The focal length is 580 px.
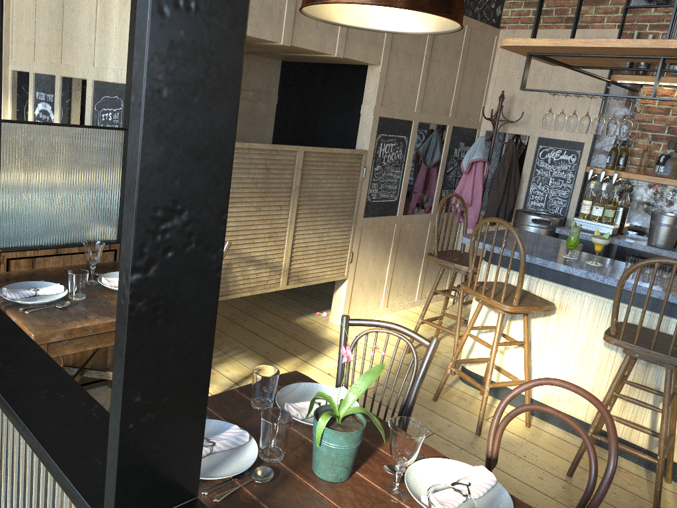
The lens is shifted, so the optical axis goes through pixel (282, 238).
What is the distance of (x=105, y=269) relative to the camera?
2948 millimetres

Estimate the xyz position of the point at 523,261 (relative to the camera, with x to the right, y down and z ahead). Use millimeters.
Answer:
(1250, 117, 3025)

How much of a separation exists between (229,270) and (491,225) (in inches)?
102

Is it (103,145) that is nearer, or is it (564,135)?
(103,145)

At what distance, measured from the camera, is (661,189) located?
435 centimetres

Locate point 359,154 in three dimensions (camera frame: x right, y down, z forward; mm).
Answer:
(563, -621, 4282)

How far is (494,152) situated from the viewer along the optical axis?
5275mm

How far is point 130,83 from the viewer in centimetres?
292

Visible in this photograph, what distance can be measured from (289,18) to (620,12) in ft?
9.10

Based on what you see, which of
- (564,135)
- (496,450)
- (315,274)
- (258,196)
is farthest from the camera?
(564,135)

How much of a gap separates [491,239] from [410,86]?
1.46 m

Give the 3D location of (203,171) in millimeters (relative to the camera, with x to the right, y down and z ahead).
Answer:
(-36, -31, 267)

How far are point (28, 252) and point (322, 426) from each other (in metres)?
1.91

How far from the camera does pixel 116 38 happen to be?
3027mm

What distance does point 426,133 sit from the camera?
15.7 feet

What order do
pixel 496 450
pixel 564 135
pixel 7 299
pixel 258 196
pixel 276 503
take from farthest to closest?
1. pixel 564 135
2. pixel 258 196
3. pixel 7 299
4. pixel 496 450
5. pixel 276 503

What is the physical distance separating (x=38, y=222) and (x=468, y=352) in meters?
2.73

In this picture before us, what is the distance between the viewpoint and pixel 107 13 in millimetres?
3081

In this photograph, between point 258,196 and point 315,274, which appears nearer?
point 258,196

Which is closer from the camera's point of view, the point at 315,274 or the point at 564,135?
the point at 315,274

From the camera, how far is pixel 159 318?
0.89 ft

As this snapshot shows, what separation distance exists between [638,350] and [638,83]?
2585 millimetres

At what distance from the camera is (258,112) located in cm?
487
